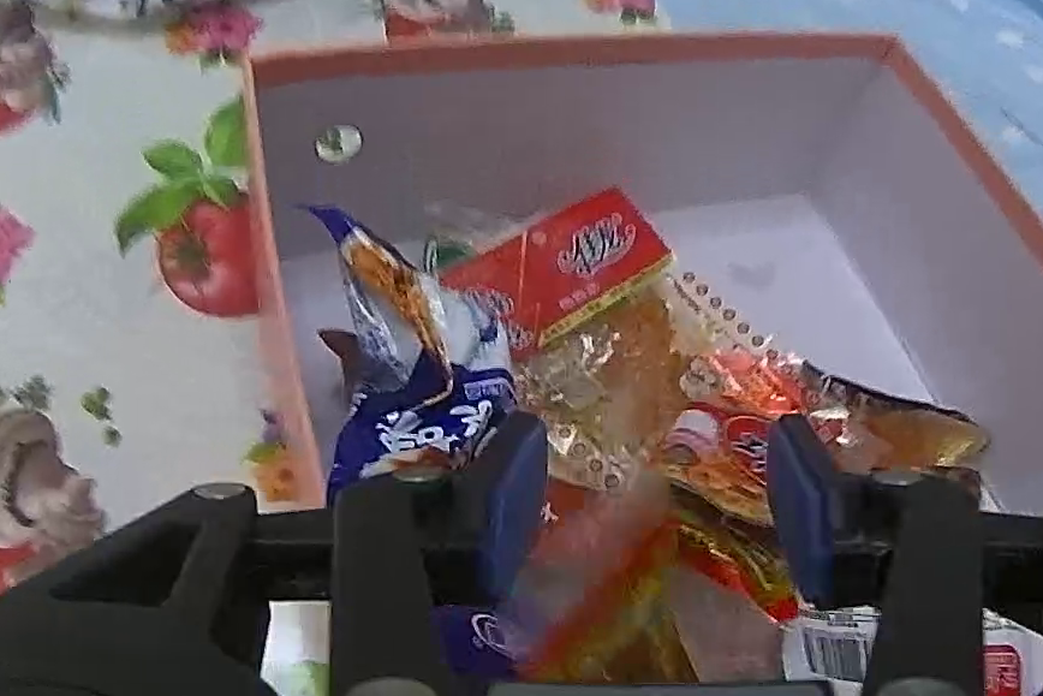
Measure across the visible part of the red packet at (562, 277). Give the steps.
Actual span ≈ 4.9 cm
Edges: (530, 225), (588, 318)
Apparent span = √((588 - 530)² + (318 - 225)²) = 110 px
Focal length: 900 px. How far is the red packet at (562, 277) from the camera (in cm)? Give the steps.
Distance from the camera = focal length × actual span / apparent span = 900 × 4.9 / 110 = 40.1 cm
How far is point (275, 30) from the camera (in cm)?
45.8
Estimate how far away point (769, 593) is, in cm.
28.6
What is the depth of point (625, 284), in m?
0.395
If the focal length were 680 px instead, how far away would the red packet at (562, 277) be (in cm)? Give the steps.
Distance from the camera = focal length × actual span / apparent span = 680 × 4.9 / 110 = 30.3 cm
